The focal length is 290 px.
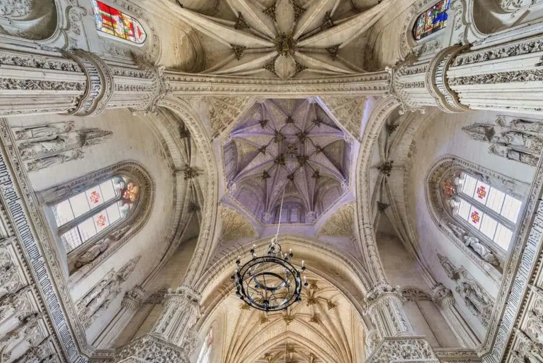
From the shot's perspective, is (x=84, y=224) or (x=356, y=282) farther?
(x=356, y=282)

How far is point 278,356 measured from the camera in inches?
753

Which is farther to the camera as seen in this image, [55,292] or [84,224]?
[84,224]

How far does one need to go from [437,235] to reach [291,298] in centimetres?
719

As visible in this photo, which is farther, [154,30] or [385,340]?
[154,30]

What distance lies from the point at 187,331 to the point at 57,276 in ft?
13.3

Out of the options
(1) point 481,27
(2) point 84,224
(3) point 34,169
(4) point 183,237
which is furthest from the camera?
(4) point 183,237

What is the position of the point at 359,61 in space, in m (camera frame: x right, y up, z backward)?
(3.80, 5.13, -12.47)

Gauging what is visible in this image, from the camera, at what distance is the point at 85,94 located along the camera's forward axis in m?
6.18

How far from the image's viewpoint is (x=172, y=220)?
13852mm

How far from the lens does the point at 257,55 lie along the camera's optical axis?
12.3 metres

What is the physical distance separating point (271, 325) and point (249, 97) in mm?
13309

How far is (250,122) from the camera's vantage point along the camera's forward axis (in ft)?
54.9

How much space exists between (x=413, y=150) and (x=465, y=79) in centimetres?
789

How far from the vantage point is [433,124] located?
458 inches

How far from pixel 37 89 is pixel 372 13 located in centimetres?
1017

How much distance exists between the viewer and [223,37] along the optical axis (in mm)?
11772

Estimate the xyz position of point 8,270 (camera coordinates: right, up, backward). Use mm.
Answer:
(-6007, -2034, -6829)

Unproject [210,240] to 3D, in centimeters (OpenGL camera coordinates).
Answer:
(-259, -253, -1254)

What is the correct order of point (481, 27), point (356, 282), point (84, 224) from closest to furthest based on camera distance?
point (481, 27), point (84, 224), point (356, 282)

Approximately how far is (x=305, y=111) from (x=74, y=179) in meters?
11.8

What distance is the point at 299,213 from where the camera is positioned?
1750 centimetres

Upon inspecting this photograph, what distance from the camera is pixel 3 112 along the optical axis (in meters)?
4.96
